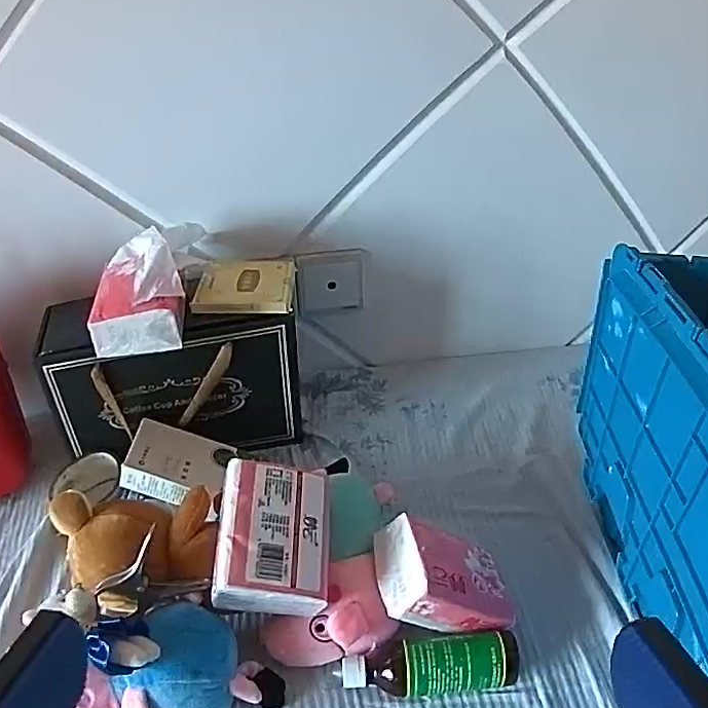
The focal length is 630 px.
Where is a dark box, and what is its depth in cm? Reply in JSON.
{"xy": [250, 411], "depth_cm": 71.0}
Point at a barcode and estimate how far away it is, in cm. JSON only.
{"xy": [272, 559], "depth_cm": 48.7}
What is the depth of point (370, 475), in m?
0.722
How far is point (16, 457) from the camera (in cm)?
66.4
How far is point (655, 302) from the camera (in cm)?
44.2
